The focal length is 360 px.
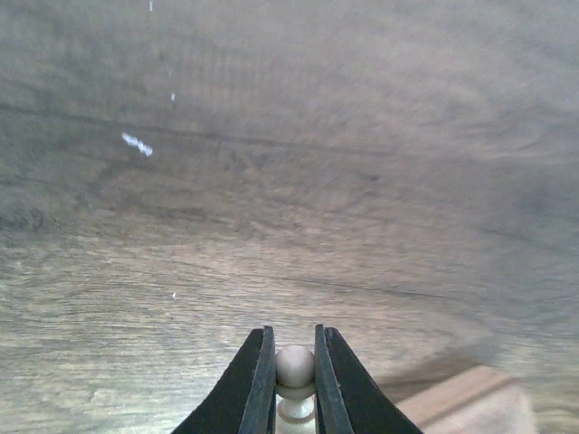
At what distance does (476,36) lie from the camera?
23.1 centimetres

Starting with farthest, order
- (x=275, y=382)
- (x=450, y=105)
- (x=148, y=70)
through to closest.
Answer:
1. (x=450, y=105)
2. (x=148, y=70)
3. (x=275, y=382)

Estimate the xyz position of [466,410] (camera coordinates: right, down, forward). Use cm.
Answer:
(8.7, 9.6, 17.7)

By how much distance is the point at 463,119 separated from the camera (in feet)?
0.729

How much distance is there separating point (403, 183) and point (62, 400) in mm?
197

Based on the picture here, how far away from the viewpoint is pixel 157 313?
16.2 centimetres

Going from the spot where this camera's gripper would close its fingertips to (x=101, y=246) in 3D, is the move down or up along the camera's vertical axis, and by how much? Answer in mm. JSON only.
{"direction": "up", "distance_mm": 23}

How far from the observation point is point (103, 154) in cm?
16.0

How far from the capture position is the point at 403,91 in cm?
21.1

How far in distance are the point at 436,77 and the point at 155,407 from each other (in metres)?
0.238

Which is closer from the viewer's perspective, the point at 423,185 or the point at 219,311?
the point at 219,311

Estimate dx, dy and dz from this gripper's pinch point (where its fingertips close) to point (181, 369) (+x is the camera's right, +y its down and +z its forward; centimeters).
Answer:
(-5.2, 3.4, 6.8)

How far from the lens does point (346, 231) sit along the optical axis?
19.3 centimetres

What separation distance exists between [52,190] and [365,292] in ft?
0.522

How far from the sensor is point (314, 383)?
8.3cm

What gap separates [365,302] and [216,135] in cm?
11.7

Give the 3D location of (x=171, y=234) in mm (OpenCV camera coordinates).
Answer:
(-57, 7, 166)

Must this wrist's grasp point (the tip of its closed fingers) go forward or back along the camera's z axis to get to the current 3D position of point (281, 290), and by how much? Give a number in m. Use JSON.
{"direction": "forward", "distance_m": 0.085}

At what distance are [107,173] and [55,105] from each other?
3.7 cm

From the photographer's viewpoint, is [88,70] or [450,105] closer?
[88,70]

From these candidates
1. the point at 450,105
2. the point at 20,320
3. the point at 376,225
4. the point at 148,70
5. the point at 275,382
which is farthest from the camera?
the point at 450,105

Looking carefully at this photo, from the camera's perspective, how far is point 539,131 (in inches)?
9.47

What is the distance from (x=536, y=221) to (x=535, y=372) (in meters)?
0.097

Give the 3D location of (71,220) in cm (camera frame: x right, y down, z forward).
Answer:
(-9.8, 0.0, 15.4)

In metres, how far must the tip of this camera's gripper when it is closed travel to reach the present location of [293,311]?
0.086

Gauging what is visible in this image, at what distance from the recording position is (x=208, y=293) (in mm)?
169
